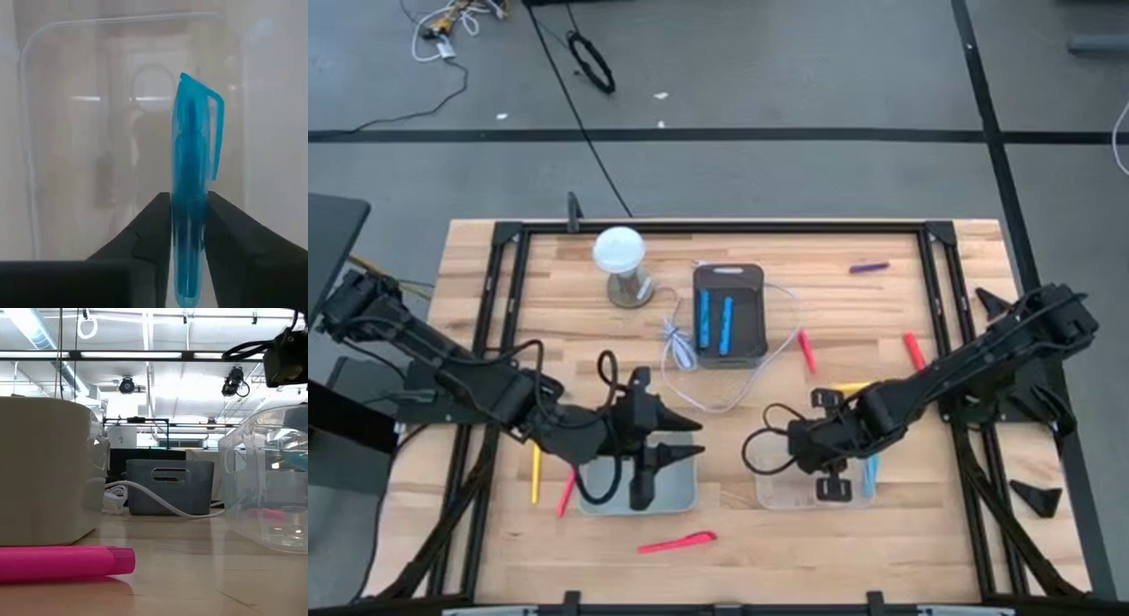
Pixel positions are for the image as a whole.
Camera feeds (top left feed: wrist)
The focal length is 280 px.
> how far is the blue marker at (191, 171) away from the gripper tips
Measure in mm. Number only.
19
